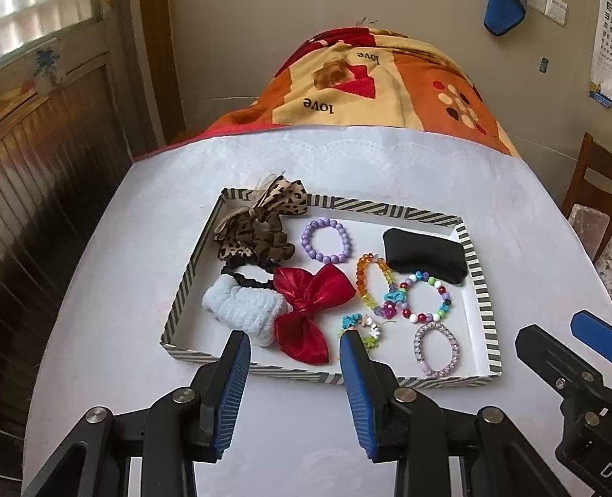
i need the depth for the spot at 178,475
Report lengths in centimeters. 4.6
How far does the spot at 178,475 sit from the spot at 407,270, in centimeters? 33.5
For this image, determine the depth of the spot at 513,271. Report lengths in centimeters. 36.6
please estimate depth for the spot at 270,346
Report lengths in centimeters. 28.0
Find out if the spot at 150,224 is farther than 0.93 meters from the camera no
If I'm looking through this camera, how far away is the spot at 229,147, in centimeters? 43.6
